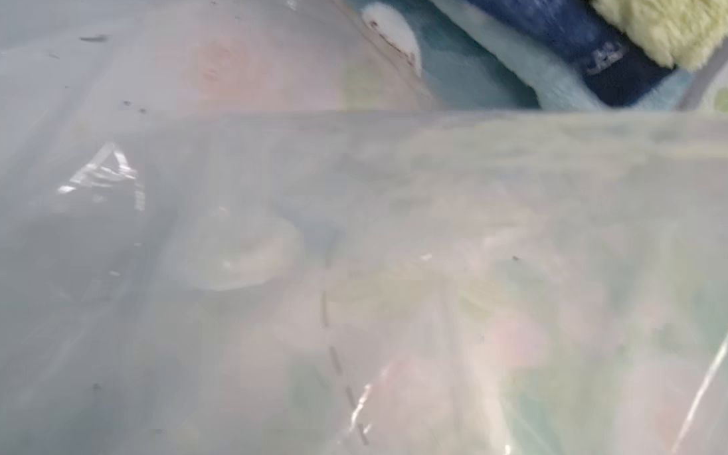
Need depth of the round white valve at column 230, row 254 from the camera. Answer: Approximately 257 mm.
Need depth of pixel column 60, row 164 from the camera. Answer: Approximately 271 mm.
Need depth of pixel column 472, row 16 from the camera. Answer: Approximately 236 mm.
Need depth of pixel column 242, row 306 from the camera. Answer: Approximately 246 mm.
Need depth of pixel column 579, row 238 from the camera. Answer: Approximately 277 mm.
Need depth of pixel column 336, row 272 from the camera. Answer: Approximately 256 mm.
